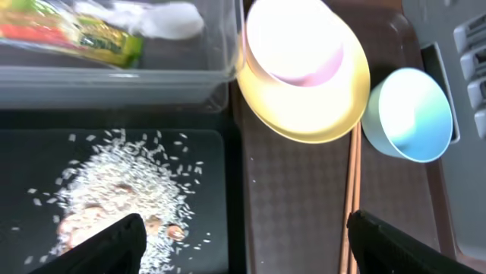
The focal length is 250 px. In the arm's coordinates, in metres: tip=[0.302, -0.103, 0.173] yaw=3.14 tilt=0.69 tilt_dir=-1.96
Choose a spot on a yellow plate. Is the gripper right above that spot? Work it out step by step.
Yellow plate: pixel (311, 113)
Going straight down, the gripper lands at: (194, 196)
Gap right in the image: about 0.141 m
Gap up in the image: about 0.101 m
Image right, in the arm's axes = (cos(yaw), sin(yaw)) = (cos(3.14), sin(3.14)) = (-1.000, 0.002)
Image up, in the arm's axes = (-sin(yaw), cos(yaw)) = (-0.002, -1.000)
Move = gap right * image right + gap up * image up = 0.141 * (-1.000, 0.002) + 0.101 * (-0.002, -1.000) = (-0.141, -0.101) m
Goal = tip + move = (0.302, -0.103) + (-0.141, -0.101) = (0.161, -0.204) m
Length of the move = sqrt((-0.141)^2 + (-0.101)^2) = 0.173 m
Lined up (within 0.02 m)? 0.173 >= 0.02, so no
